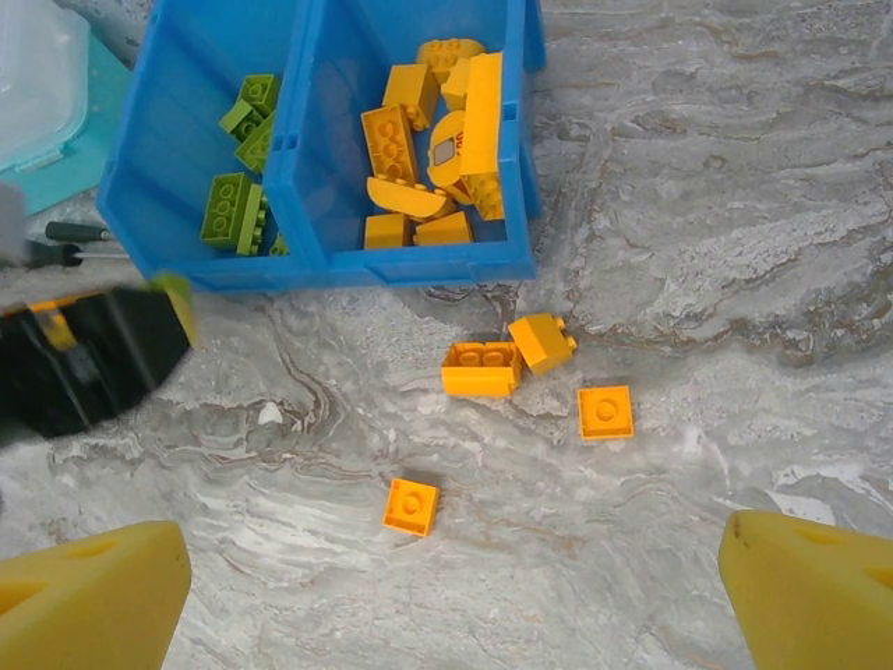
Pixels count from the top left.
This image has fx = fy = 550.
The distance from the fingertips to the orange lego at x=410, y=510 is 28 cm.
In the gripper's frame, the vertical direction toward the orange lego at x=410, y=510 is down.
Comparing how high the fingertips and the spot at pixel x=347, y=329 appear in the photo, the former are lower.
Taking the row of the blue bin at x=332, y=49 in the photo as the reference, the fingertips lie below it.
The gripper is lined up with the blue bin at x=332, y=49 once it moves 8 cm left and 9 cm up.
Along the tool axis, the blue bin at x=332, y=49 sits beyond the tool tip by 37 cm.
